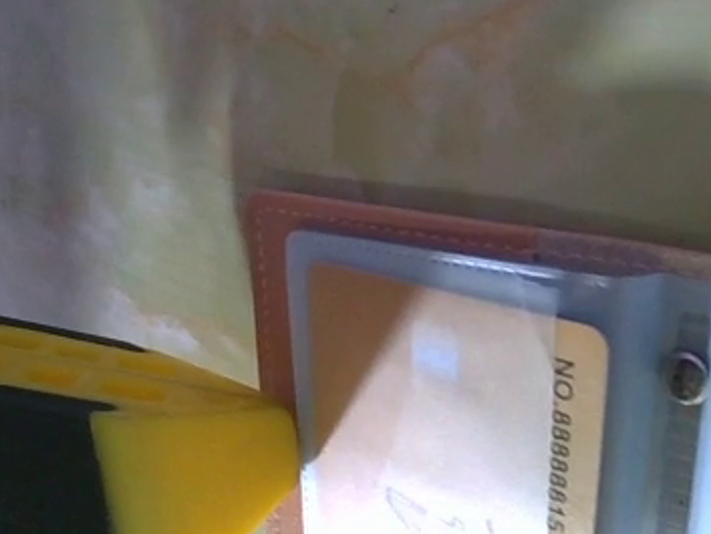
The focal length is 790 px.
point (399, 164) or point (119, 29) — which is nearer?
point (399, 164)

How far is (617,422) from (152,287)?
0.115m

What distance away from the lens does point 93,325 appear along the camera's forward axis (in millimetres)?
200

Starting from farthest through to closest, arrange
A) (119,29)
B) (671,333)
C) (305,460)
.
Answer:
(119,29) → (305,460) → (671,333)

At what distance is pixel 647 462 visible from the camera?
0.309 feet

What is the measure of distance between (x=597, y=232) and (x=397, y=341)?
34 millimetres

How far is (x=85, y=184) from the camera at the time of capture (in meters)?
0.188

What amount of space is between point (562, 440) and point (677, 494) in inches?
0.62

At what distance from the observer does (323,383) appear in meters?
0.132

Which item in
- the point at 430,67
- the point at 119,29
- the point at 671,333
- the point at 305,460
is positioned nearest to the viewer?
the point at 671,333

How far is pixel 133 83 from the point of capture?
166mm

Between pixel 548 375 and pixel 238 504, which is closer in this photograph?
pixel 548 375

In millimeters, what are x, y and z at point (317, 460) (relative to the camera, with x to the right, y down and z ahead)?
(-7, 34, 137)

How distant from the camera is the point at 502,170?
11.0cm

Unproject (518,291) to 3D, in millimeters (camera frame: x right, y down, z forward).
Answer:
(21, 3, 100)

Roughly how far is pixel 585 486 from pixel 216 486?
58mm

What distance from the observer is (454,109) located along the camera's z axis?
113mm

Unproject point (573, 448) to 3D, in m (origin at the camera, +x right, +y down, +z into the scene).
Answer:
(0.028, 0.023, 0.097)

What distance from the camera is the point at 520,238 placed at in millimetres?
109

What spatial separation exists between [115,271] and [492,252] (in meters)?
0.110

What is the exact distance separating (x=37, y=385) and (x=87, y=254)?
0.080 metres

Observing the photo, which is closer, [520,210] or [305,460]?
[520,210]

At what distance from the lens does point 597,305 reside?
94mm
